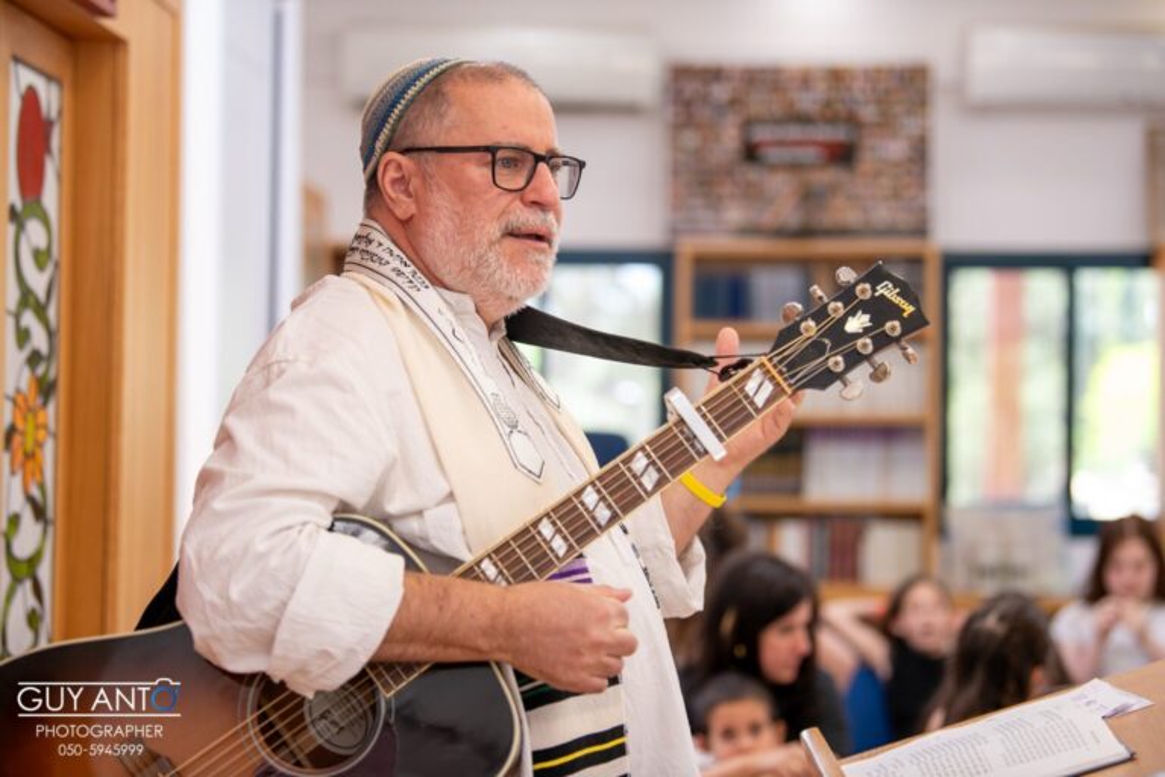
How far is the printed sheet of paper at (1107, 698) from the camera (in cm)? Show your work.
Opposite edges: (1072, 690), (1152, 702)
Real size ≈ 9.3 cm
Size in the image = √((1152 − 1072)² + (702 − 690)²) = 81 px
Focal length ≈ 1500 px
Depth = focal length × real size ÷ size in the image = 1500 × 9.3 ÷ 81 = 172.2 cm
